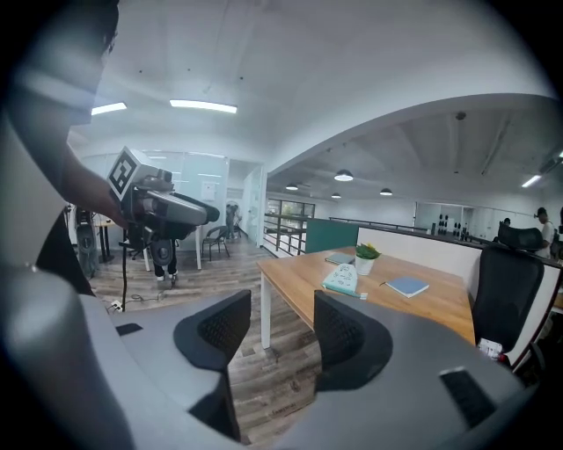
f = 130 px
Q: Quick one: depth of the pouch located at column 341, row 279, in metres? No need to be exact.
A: ~0.55 metres
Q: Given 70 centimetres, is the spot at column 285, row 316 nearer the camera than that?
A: nope
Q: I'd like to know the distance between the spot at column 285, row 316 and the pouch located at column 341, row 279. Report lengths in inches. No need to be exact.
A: ~40 inches
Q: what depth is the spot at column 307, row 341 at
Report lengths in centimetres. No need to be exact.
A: ~93 centimetres
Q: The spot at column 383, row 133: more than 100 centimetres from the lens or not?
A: yep
